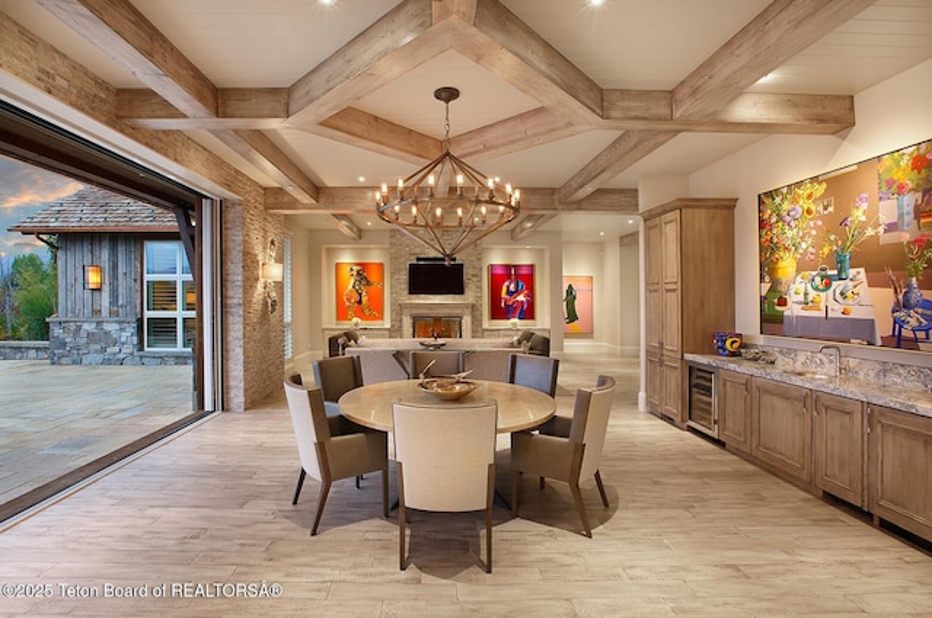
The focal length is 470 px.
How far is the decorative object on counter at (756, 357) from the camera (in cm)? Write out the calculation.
Edge pixels: (740, 353), (776, 358)
True size ≈ 34.4 cm
Size in the image = sqrt((776 - 740)^2 + (358 - 353)^2) = 36 px
Distance = focal length * true size / size in the image = 470 * 34.4 / 36 = 449.1 cm
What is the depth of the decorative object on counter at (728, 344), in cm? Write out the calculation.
Edge pixels: (714, 344), (743, 344)
True size ≈ 29.7 cm
Size in the image = 743 - 714 = 29 px
Distance = focal length * true size / size in the image = 470 * 29.7 / 29 = 481.3 cm
